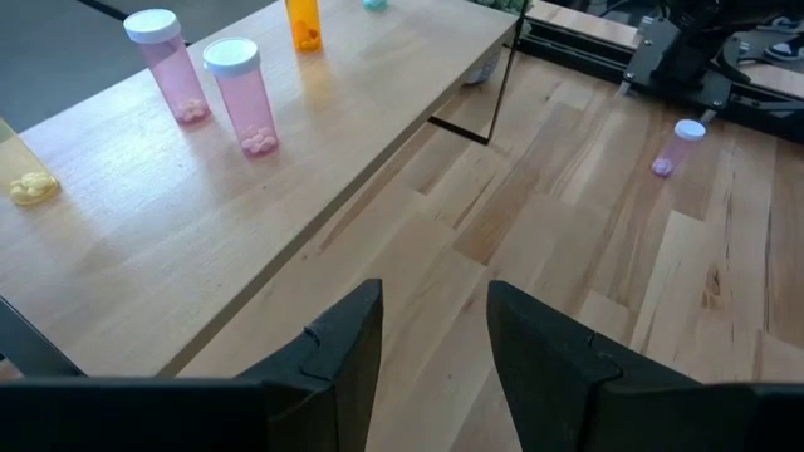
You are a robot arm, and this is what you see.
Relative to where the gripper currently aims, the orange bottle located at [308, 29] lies 85 mm left and 94 mm up.
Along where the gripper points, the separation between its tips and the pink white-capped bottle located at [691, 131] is 324 mm.
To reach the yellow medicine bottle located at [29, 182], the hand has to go left.
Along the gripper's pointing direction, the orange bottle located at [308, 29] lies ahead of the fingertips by 246 mm.
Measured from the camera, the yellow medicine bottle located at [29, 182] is 214 mm away.
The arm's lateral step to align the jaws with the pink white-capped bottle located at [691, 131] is 280 mm right.
